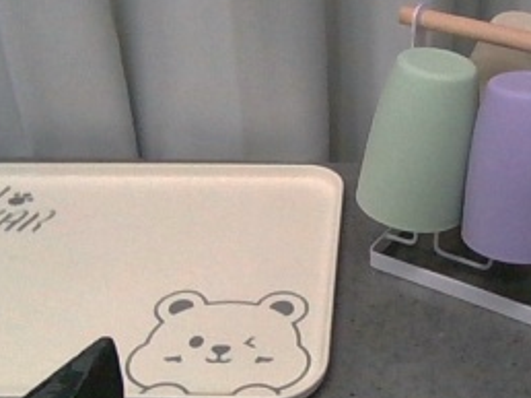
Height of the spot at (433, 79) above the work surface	16.1 cm
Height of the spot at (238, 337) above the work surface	0.0 cm
